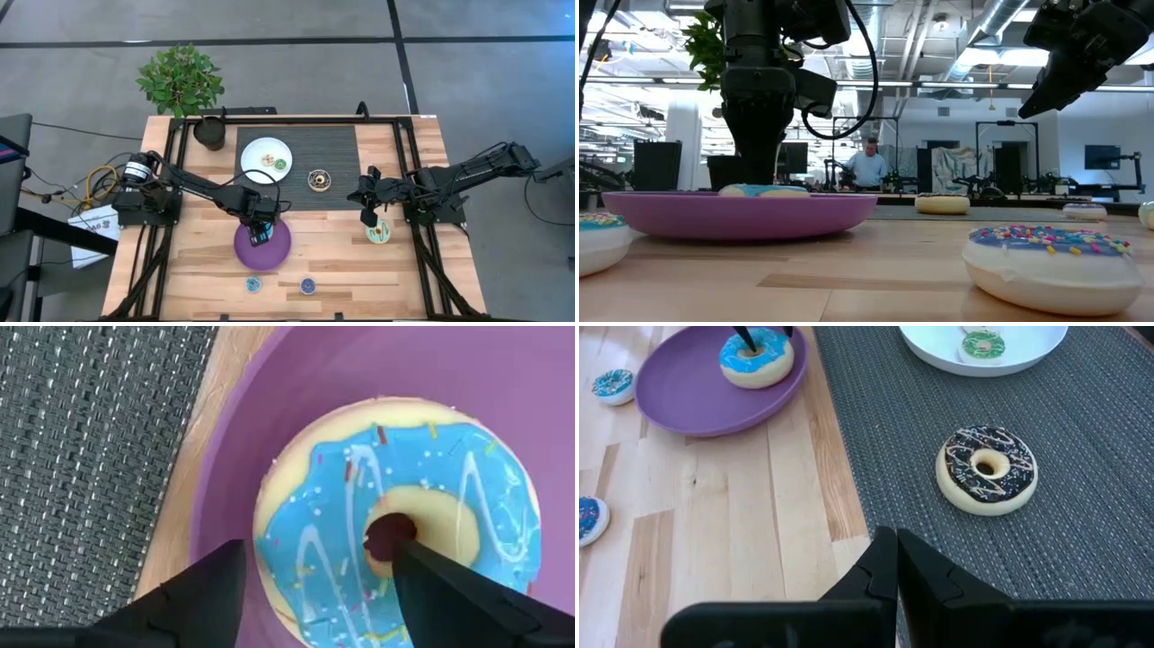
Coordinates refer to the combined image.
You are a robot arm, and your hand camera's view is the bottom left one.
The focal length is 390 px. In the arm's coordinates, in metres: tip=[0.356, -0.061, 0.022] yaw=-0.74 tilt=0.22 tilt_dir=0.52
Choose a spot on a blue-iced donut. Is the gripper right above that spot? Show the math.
Blue-iced donut: at (398, 534)
Going straight down, the gripper lands at: (323, 559)
Error right in the image ~ 0.021 m
Error up in the image ~ 0.007 m
Image right, in the arm's axes = (cos(yaw), sin(yaw)) = (cos(-0.74), sin(-0.74)) = (0.738, -0.674)
Image up, in the arm's axes = (-sin(yaw), cos(yaw)) = (0.674, 0.738)
Move = error right * image right + error up * image up = 0.021 * (0.738, -0.674) + 0.007 * (0.674, 0.738) = (0.020, -0.009) m
New position = tip + move = (0.356, -0.061) + (0.020, -0.009) = (0.376, -0.070) m
Length of the move = sqrt(0.020**2 + (-0.009)**2) = 0.022 m
Lined up (within 0.02 m)? 0.022 >= 0.02, so no
